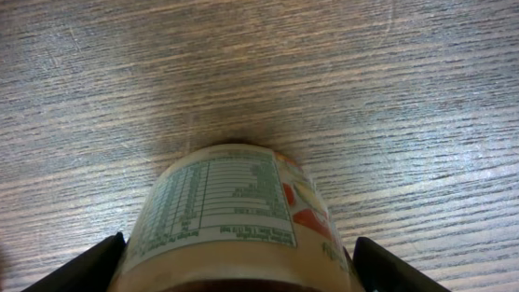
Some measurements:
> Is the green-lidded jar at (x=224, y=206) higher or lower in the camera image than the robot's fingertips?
The green-lidded jar at (x=224, y=206) is higher in the camera image.
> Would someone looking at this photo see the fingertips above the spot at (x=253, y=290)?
Yes.
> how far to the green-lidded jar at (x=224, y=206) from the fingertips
Straight-line range from the fingertips to the green-lidded jar at (x=224, y=206): 2.8 cm.
